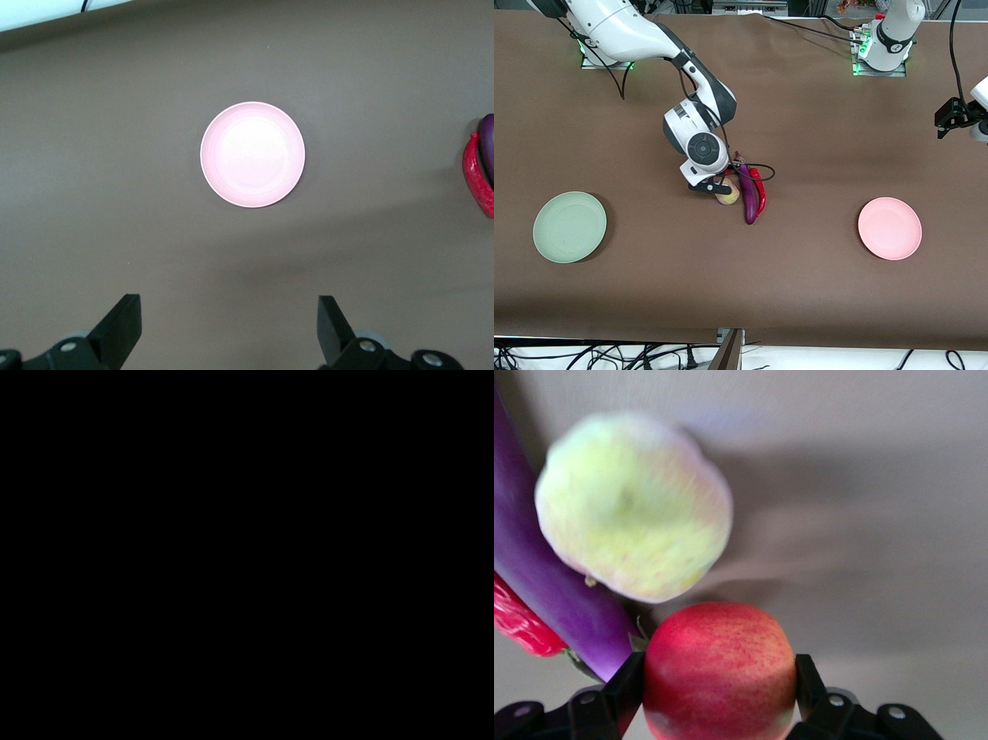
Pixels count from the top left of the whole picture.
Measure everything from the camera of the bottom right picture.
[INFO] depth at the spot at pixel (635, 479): 10 cm
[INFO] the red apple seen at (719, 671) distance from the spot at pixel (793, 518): 10 cm
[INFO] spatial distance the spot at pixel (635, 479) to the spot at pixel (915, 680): 24 cm
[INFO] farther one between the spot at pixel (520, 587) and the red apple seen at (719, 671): The spot at pixel (520, 587)
